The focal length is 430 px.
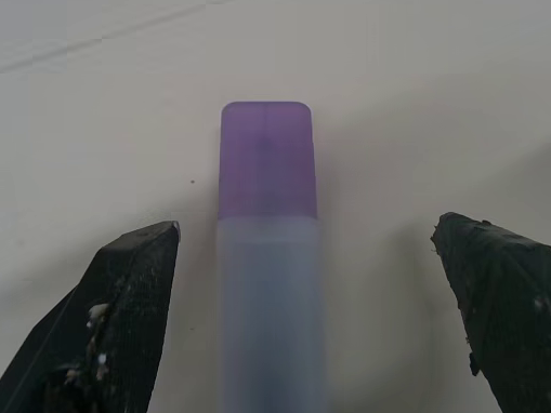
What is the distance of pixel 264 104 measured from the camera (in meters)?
0.120

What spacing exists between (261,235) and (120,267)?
38mm

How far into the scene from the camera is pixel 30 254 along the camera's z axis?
118mm

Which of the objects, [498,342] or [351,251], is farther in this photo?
[351,251]

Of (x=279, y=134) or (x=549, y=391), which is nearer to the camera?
(x=549, y=391)

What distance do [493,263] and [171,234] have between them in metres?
0.069

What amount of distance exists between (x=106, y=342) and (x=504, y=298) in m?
0.065

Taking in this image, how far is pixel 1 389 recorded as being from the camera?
0.187 ft

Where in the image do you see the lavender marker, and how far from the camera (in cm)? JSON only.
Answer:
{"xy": [265, 258], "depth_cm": 10.2}

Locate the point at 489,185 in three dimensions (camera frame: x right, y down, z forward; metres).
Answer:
(0.064, -0.006, 0.127)

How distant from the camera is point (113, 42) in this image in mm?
151

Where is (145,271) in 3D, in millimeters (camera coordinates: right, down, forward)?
(-25, 13, 82)

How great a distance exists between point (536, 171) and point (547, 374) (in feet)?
0.278

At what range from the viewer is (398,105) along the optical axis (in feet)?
0.451

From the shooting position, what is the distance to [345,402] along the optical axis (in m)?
0.102

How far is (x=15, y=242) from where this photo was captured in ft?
0.391

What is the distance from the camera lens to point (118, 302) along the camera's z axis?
0.067m

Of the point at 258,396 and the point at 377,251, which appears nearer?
the point at 258,396
